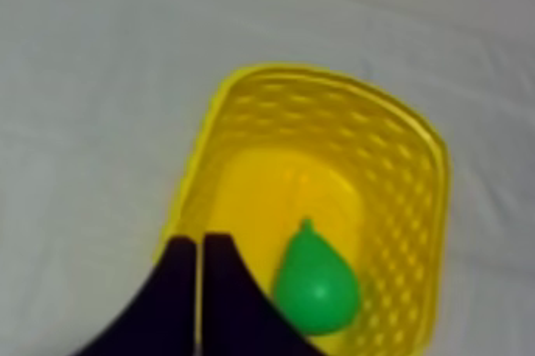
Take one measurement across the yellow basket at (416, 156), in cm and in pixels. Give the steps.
True size ≈ 18.5 cm
Edge pixels: (201, 125), (439, 276)
Size in the image = √((439 − 201)² + (276 − 125)²) = 282 px
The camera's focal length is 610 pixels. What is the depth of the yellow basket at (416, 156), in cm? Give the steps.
Distance from the camera = focal length × true size / size in the image = 610 × 18.5 / 282 = 40.0 cm
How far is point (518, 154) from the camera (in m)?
0.542
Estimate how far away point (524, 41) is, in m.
0.603
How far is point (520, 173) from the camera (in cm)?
53.2
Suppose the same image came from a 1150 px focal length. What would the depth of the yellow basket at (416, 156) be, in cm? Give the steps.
Distance from the camera = focal length × true size / size in the image = 1150 × 18.5 / 282 = 75.4 cm
